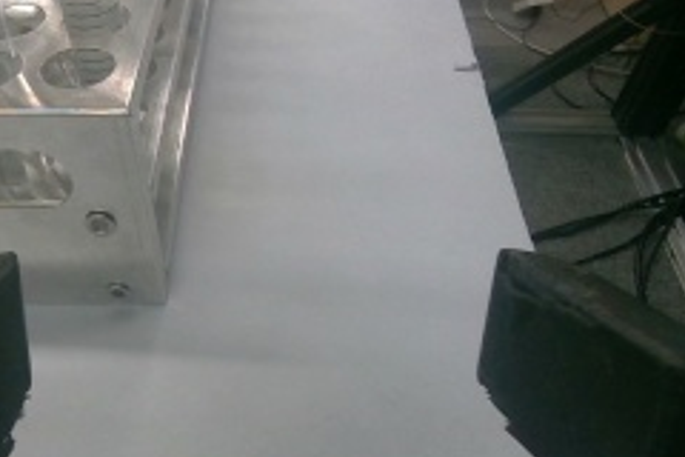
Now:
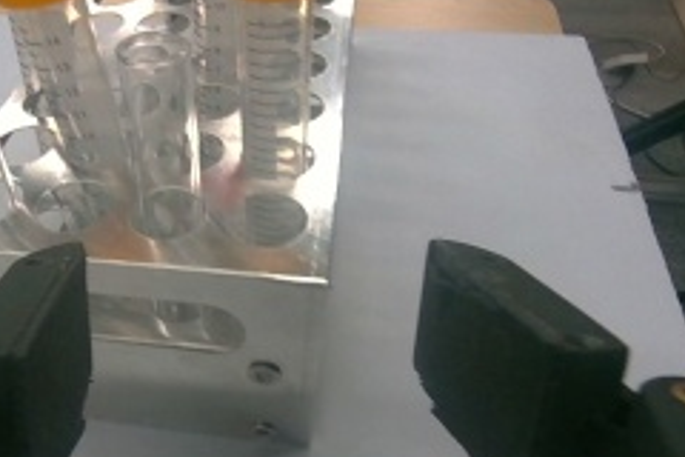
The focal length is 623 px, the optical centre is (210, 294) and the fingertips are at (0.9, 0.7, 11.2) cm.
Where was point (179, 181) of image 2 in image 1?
[1, 46]
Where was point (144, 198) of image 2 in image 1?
out of view
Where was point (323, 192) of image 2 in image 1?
[135, 44]
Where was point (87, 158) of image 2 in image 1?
out of view
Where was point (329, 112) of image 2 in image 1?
out of view
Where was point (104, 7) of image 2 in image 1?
out of view
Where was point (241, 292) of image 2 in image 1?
[54, 132]
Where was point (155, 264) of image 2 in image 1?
out of view
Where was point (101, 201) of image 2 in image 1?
out of view
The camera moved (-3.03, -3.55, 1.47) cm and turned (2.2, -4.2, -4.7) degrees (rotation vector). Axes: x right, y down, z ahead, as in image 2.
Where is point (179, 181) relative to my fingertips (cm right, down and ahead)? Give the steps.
In image 1: (1, 46)
Lens distortion: small
Without the rotation = (1, 46) rotated by (-2.2, 4.2, 4.7) degrees = (72, 64)
Disparity in y = 64 - 181 = -117 px
Pixels from centre = 64 - 294 = -230 px
Depth = (focal length × move down - pixels from centre × move ahead) / disparity = (623 × (-3.55) - (-230) × 1.47) / (-117) = (-2211.65 - (-338.1)) / (-117) = -1873.55 / (-117) = 16.0 cm
Right of the camera = (x - centre x) × depth / focal length = (179 - 210) × 16.0 / 623 = -0.8 cm
Down from the camera = (y - centre y) × depth / focal length = (181 - 294) × 16.0 / 623 = -2.9 cm
Offset = (right, down, depth) - fingertips = (-0.8, -2.9, 16.0) - (0.9, 0.7, 11.2) = (-1.7, -3.6, 4.8) cm
Is that point where the fingertips would close? no
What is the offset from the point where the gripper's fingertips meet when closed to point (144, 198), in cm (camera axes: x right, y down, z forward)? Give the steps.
In image 1: out of view, so can't triangulate
Estimated depth ≈ 15.3 cm
Right of the camera = (x - centre x) × depth / focal length = (144 - 210) × 15.3 / 623 = -1.6 cm
Down from the camera = (y - centre y) × depth / focal length = (198 - 294) × 15.3 / 623 = -2.4 cm
Offset = (right, down, depth) - fingertips = (-1.6, -2.4, 15.3) - (0.9, 0.7, 11.2) = (-2.5, -3.1, 4.1) cm
Is that point where the fingertips would close? no
